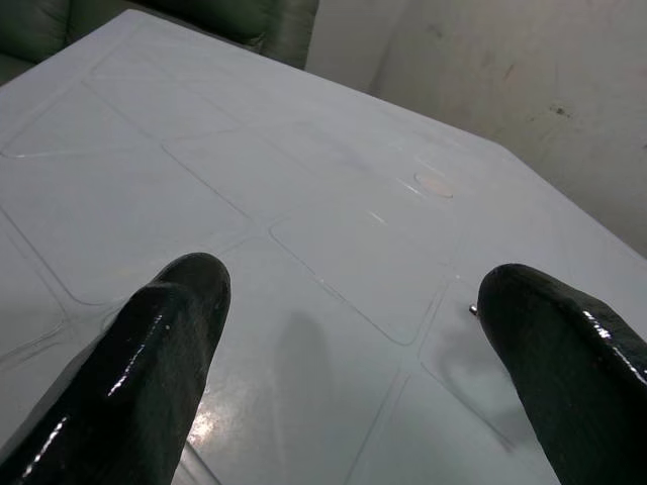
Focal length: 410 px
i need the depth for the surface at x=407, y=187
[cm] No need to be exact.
About 42 centimeters
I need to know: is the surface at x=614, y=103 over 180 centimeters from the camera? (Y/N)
N
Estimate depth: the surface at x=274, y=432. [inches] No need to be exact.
About 6 inches
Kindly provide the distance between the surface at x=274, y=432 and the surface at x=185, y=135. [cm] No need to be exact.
About 25 centimeters
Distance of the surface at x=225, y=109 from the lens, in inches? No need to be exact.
About 16 inches
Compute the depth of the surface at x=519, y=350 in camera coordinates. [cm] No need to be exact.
About 9 centimeters
